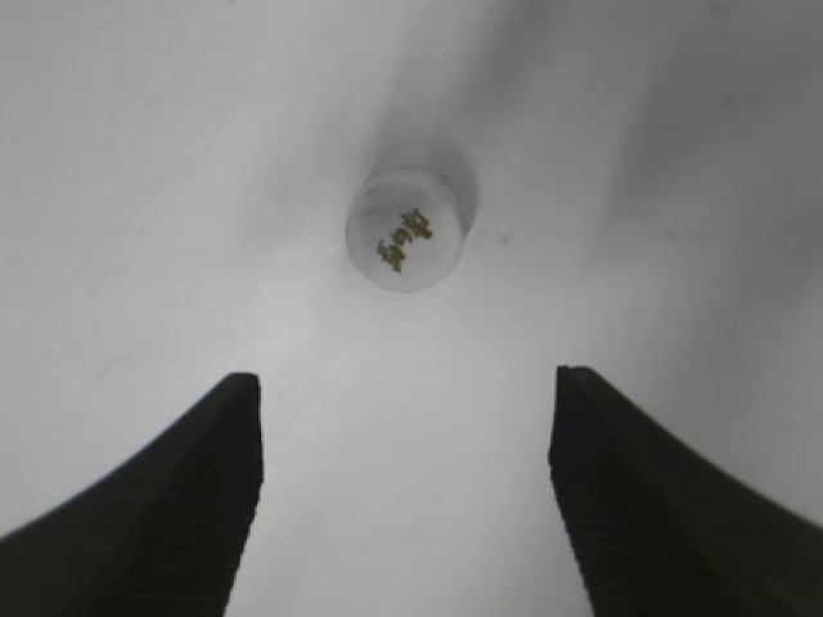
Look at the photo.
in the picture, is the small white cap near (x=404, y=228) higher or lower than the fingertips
higher
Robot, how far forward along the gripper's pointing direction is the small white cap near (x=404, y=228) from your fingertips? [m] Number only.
0.034
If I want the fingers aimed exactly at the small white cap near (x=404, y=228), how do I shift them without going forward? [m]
left 0.000 / up 0.027
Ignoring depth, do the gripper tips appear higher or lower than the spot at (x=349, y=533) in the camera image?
higher
